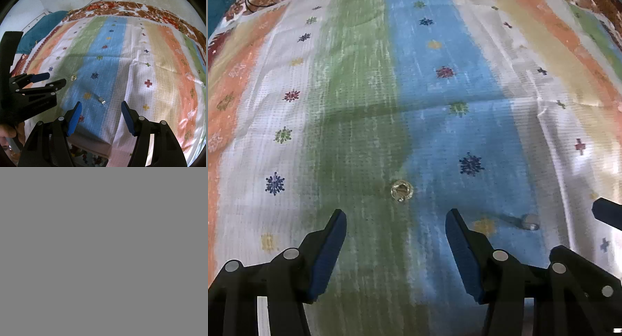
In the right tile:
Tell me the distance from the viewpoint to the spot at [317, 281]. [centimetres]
6.8 cm
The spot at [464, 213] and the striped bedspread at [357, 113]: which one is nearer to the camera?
The spot at [464, 213]
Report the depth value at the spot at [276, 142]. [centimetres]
19.1 cm
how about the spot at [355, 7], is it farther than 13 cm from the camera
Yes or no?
Yes
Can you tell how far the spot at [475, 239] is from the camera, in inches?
3.6 in
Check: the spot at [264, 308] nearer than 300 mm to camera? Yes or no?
Yes
